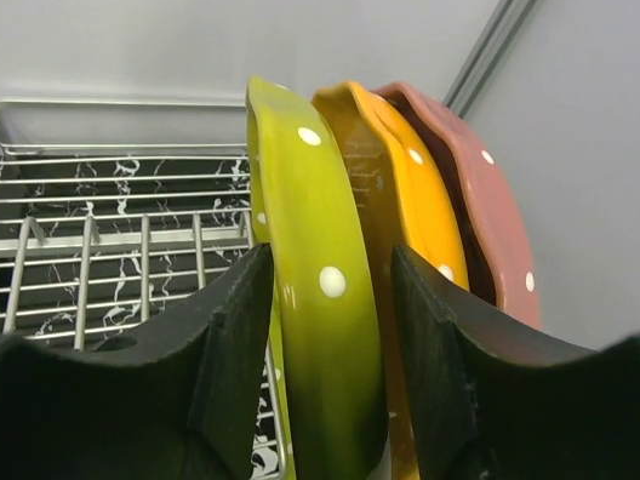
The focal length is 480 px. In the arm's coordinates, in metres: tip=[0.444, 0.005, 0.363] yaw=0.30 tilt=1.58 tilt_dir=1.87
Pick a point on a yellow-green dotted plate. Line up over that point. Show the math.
Yellow-green dotted plate: pixel (303, 207)
Spot straight below the gripper: (331, 256)
Offset right in the image ≈ -0.014 m
Offset up in the image ≈ -0.003 m
Image right, in the arm's axes = (cos(yaw), sin(yaw)) = (cos(0.30), sin(0.30)) = (0.955, 0.296)
Image up, in the arm's axes = (-sin(yaw), cos(yaw)) = (-0.296, 0.955)
Move = offset right × image right + offset up × image up = -0.014 × (0.955, 0.296) + (-0.003) × (-0.296, 0.955) = (-0.012, -0.007) m
Target = tip + move = (0.444, 0.005) + (-0.012, -0.007) = (0.432, -0.002) m
Length of the move = √((-0.012)² + (-0.007)²) = 0.014 m
Lined up already (within 0.02 m)? 0.014 < 0.02, so yes
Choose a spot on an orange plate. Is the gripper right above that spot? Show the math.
Orange plate: pixel (403, 204)
Spot straight below the gripper: (331, 256)
Offset right in the image ≈ 0.021 m
Offset up in the image ≈ 0.017 m
Image right, in the arm's axes = (cos(yaw), sin(yaw)) = (cos(0.30), sin(0.30)) = (0.955, 0.296)
Image up, in the arm's axes = (-sin(yaw), cos(yaw)) = (-0.296, 0.955)
Move = offset right × image right + offset up × image up = 0.021 × (0.955, 0.296) + 0.017 × (-0.296, 0.955) = (0.015, 0.022) m
Target = tip + move = (0.444, 0.005) + (0.015, 0.022) = (0.459, 0.027) m
Length of the move = √(0.015² + 0.022²) = 0.027 m
Lined up (within 0.02 m)? 0.027 ≥ 0.02, so no
